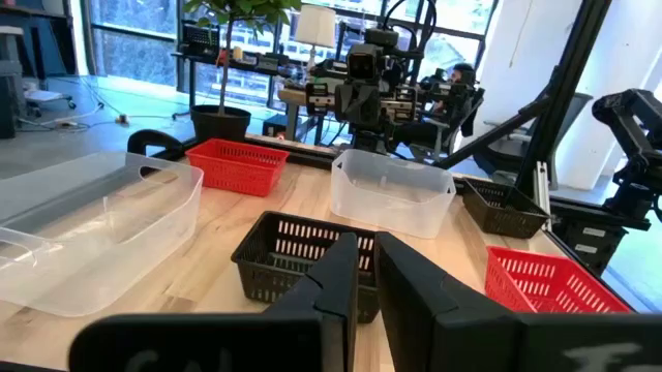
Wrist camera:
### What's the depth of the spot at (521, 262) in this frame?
It's 41.3 centimeters away.

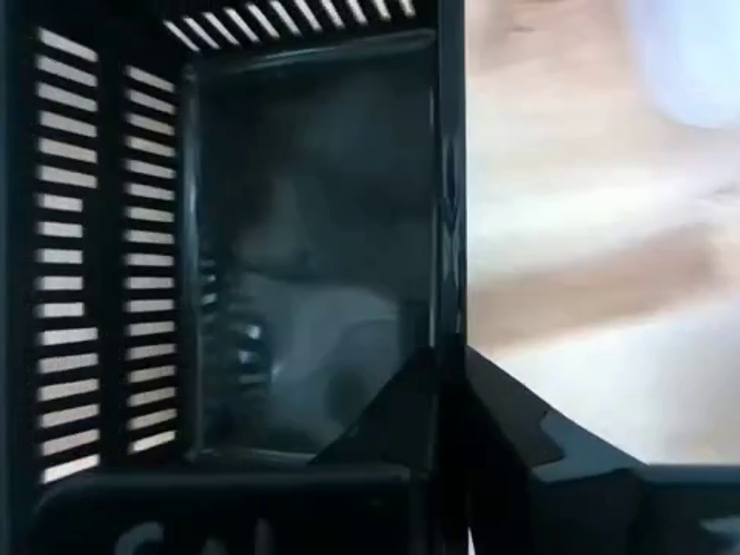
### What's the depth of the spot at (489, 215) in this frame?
It's 18.1 centimeters away.

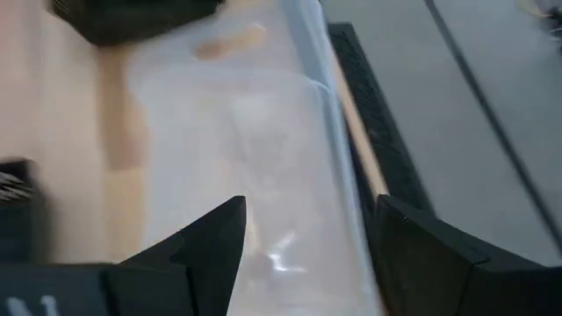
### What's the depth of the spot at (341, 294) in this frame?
It's 25.8 centimeters away.

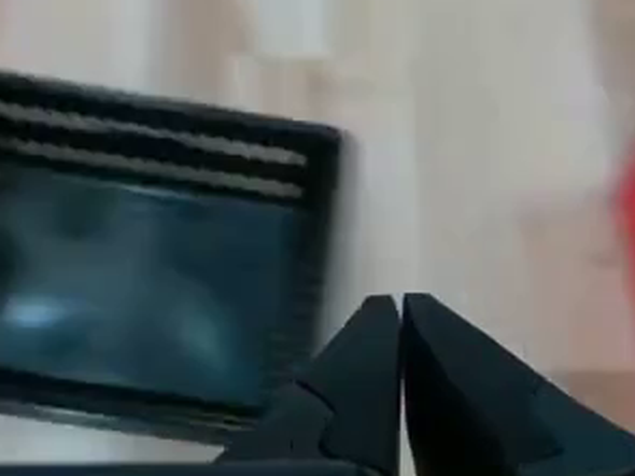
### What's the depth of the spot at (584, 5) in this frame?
It's 35.3 centimeters away.

